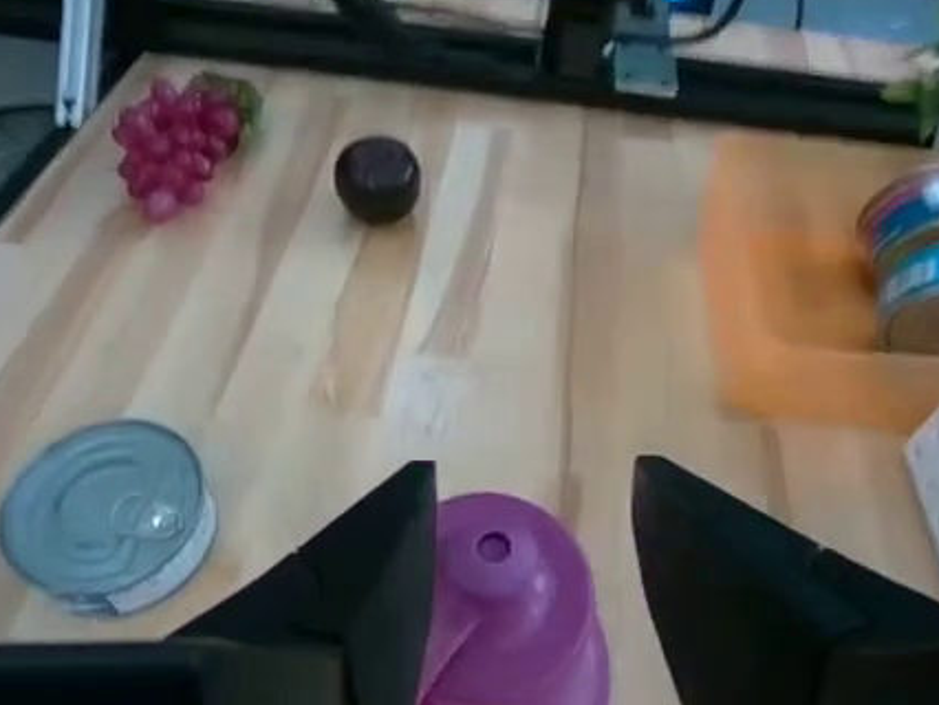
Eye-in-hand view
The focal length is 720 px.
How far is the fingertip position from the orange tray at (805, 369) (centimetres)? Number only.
29.5

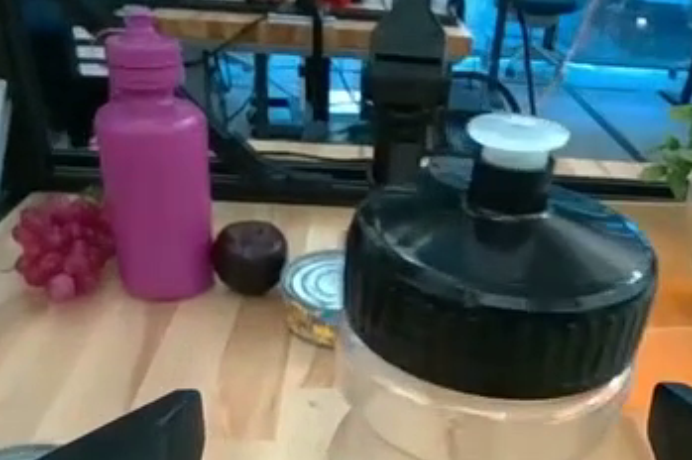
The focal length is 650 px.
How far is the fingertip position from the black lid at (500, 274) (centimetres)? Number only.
2.9

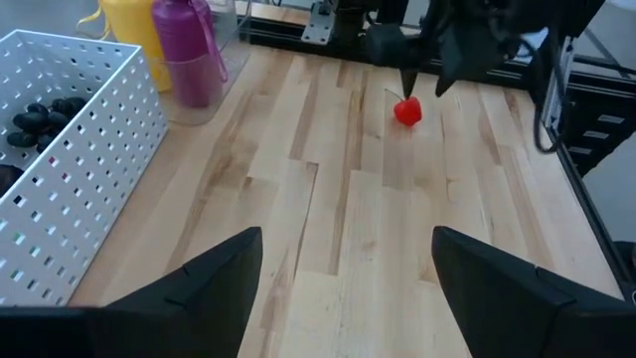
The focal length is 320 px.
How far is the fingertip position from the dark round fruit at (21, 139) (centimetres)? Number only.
42.2

